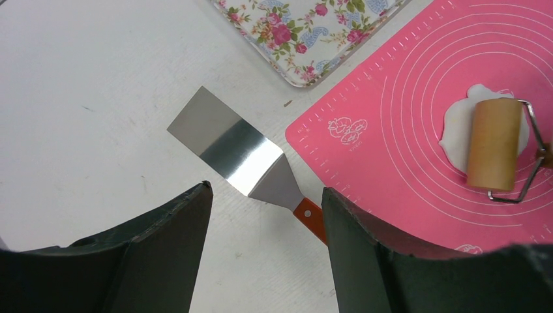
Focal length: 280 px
Is it wrong to say the orange handle at (308, 212) isn't to the right of the dough at (458, 120)?
A. yes B. no
Answer:
B. no
Seen from the camera, to align the gripper with the dough at (458, 120), should I move the dough at (458, 120) left or right?
A. right B. left
Answer:
B. left
For an observer opposite the camera and looking at it, does the wooden roller at (498, 112) appear to the left of the spatula at (248, 160)?
A. yes B. no
Answer:
A. yes
Tap the orange handle at (308, 212) on its left side, camera view. Does the orange handle at (308, 212) end up closer or farther, relative to the wooden roller at (498, 112)?
A. farther B. closer
Answer:
B. closer
Zoomed in at the top of this image and scrolling down, which of the dough at (458, 120) or the orange handle at (308, 212) comes into view first?
A. the dough B. the orange handle
Answer:
A. the dough
